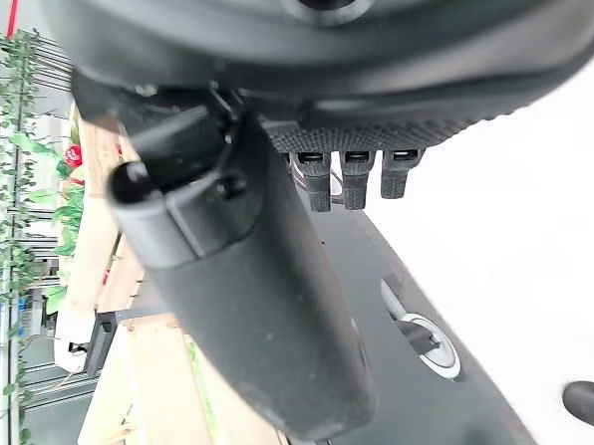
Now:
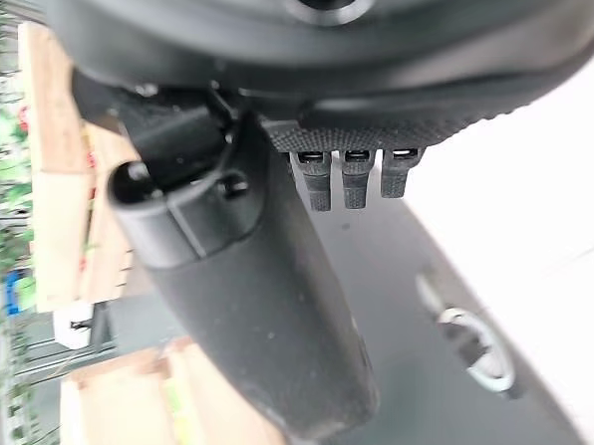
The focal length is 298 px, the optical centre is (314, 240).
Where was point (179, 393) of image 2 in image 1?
[189, 351]
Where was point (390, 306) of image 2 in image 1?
[355, 304]
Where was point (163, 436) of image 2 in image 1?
[177, 376]
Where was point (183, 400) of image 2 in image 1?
[192, 355]
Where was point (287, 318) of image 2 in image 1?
on the gripper
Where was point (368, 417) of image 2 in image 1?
on the gripper
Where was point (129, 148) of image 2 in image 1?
hidden
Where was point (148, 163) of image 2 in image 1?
on the gripper
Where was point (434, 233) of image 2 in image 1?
[395, 251]
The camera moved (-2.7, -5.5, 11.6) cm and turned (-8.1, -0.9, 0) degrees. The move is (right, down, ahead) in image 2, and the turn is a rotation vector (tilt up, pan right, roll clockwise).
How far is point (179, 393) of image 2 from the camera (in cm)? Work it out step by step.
Match in image 1: (189, 351)
Lens distortion: small
Without the rotation = (189, 351) rotated by (8.1, 0.9, 0) degrees = (199, 305)
Parallax in y = 305 − 393 = -88 px
Pixels from centre = 305 − 240 = 65 px
Depth = (focal length × move down − pixels from centre × move ahead) / parallax = (298 × (-5.5) − 65 × 11.6) / (-88) = (-1639 − 754) / (-88) = -2393 / (-88) = 27.2 cm
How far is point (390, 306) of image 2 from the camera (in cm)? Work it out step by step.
Match in image 1: (355, 304)
Lens distortion: small
Without the rotation = (355, 304) rotated by (8.1, 0.9, 0) degrees = (359, 261)
Parallax in y = 261 − 306 = -45 px
Pixels from centre = 261 − 240 = 21 px
Depth = (focal length × move down − pixels from centre × move ahead) / parallax = (298 × (-5.5) − 21 × 11.6) / (-45) = (-1639 − 243.6) / (-45) = -1882.6 / (-45) = 41.8 cm
